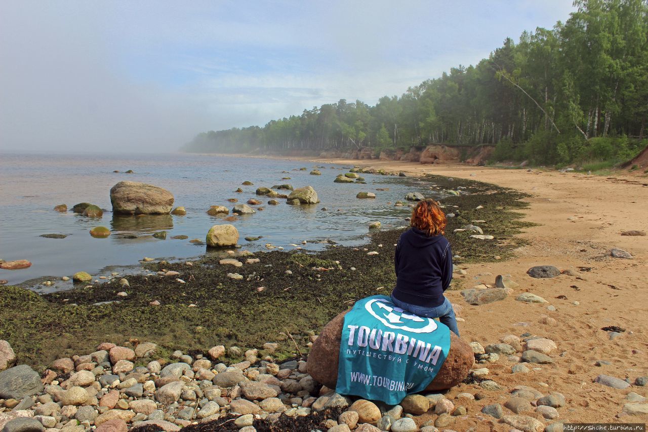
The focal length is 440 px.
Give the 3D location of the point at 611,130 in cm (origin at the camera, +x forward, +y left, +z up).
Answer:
(4653, -3047, 900)

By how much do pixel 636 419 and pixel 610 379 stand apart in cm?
83

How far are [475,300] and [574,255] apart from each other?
4.82 m

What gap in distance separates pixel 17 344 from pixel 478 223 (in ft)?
50.6

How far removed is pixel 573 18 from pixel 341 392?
54.2 m

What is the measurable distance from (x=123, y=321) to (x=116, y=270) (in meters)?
4.39

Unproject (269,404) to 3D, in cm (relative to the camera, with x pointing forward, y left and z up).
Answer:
(474, 59, -204)

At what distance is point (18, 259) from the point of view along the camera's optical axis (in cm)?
1255

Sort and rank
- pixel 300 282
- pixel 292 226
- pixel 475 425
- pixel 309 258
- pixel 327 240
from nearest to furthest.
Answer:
pixel 475 425 → pixel 300 282 → pixel 309 258 → pixel 327 240 → pixel 292 226

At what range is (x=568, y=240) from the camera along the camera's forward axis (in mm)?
12977

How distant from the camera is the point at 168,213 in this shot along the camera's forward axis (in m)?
22.2

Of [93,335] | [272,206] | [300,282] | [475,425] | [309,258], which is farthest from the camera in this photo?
[272,206]

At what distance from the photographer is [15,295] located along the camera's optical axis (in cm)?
850

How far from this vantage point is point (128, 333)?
273 inches

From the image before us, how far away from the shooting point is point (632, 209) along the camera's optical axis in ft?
58.2

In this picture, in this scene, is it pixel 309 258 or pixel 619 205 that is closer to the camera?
pixel 309 258

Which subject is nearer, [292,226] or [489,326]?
[489,326]

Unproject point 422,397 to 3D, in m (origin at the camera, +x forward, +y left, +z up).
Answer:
(4.55, -1.02, -1.88)

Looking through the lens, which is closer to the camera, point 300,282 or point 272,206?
point 300,282

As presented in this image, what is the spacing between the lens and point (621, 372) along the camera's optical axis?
489cm

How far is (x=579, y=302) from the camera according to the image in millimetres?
7512

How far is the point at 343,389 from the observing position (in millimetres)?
4684

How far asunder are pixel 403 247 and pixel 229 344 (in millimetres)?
3160
